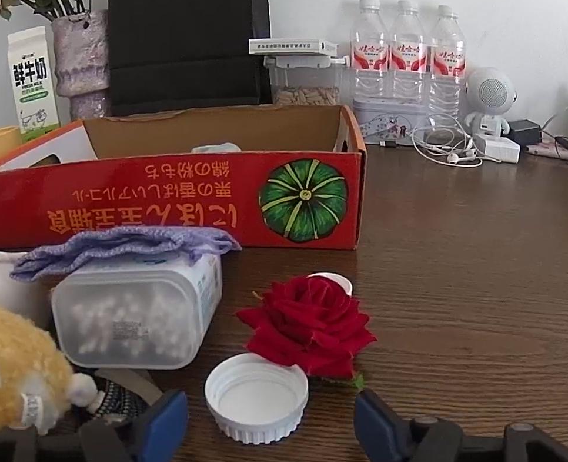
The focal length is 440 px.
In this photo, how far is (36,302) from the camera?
0.189 meters

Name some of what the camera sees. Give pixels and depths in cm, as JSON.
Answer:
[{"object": "red cardboard box", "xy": [165, 199], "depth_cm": 29.9}]

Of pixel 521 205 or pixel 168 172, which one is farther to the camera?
pixel 521 205

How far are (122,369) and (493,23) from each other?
75.0cm

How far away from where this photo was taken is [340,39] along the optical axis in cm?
69.0

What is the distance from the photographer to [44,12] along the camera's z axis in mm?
617

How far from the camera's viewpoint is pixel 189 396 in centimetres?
18.1

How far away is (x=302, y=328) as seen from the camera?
171 millimetres

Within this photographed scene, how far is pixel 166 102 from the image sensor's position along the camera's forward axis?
0.670 metres

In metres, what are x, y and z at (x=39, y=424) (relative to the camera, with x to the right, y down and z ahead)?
(-0.081, 0.061, 0.117)

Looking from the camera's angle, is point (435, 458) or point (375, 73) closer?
point (435, 458)

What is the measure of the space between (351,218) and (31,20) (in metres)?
0.858

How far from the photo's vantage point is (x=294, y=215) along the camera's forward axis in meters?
0.298

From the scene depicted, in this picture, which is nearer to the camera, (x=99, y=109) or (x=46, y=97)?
(x=46, y=97)

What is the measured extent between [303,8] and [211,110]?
0.327 meters

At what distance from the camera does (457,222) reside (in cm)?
35.6

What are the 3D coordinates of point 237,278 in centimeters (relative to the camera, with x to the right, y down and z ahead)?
(-2.9, 3.0, 27.6)

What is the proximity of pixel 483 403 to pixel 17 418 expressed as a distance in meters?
0.189
